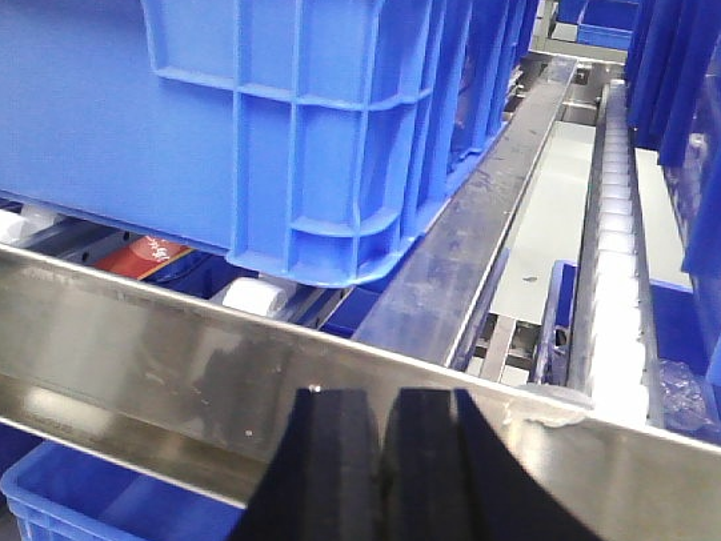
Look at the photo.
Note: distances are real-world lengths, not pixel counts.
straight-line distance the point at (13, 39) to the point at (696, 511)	33.2 cm.
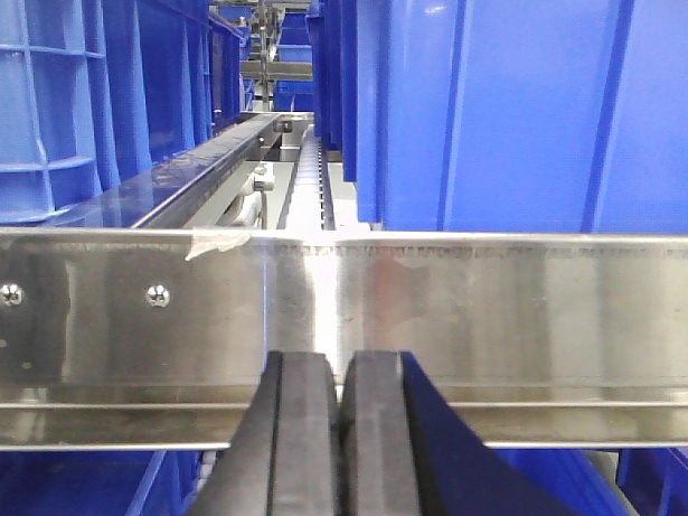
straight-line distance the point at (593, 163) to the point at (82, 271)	21.8 cm.
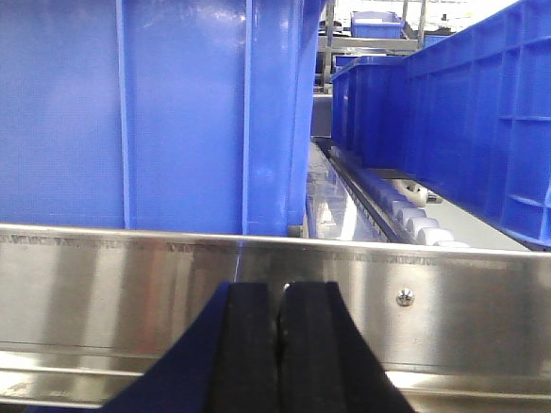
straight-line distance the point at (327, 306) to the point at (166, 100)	18.3 cm.
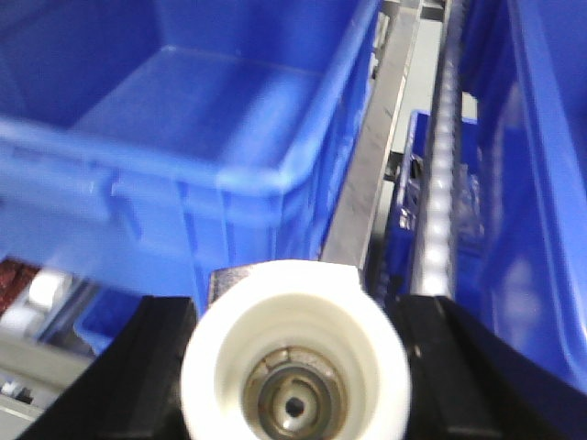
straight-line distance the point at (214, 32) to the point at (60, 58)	22.0 cm.
